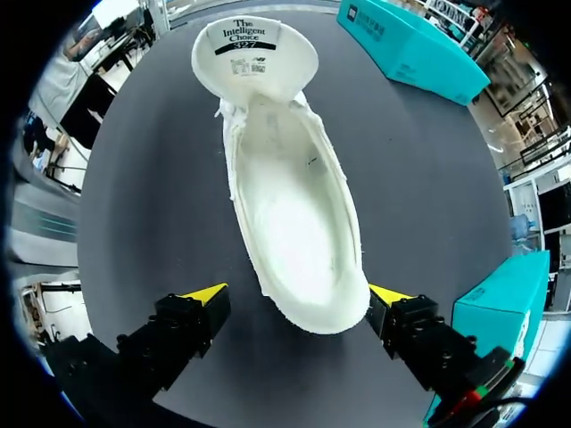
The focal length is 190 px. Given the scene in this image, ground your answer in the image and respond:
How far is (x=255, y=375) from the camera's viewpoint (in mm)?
165

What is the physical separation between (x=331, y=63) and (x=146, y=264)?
44.5 cm

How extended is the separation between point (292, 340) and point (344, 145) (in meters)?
0.243

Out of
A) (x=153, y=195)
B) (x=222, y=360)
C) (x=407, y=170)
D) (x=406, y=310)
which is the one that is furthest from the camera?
(x=407, y=170)

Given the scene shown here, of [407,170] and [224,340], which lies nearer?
[224,340]

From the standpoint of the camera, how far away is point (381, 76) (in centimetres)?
26.6

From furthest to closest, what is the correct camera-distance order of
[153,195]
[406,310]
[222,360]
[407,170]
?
1. [407,170]
2. [153,195]
3. [222,360]
4. [406,310]

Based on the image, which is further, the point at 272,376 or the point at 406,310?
the point at 272,376

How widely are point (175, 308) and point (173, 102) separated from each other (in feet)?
1.094

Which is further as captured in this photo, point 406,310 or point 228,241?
point 228,241

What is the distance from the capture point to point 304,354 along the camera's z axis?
175 mm

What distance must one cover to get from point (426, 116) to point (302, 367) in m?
0.451

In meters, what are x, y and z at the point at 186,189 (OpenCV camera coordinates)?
(-0.135, -0.037, 0.198)

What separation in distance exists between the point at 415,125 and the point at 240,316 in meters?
0.383

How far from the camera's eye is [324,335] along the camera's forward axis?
18.2cm

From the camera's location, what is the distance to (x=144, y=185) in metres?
0.195

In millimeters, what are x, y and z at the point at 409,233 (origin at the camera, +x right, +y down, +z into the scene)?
(141, 17, 208)

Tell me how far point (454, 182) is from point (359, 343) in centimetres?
29.2

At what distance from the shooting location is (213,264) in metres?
0.186

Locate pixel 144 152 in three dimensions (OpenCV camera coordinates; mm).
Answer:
(-238, -103, 203)

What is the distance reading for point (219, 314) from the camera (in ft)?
0.303

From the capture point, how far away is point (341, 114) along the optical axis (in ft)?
0.765

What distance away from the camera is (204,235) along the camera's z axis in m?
0.190
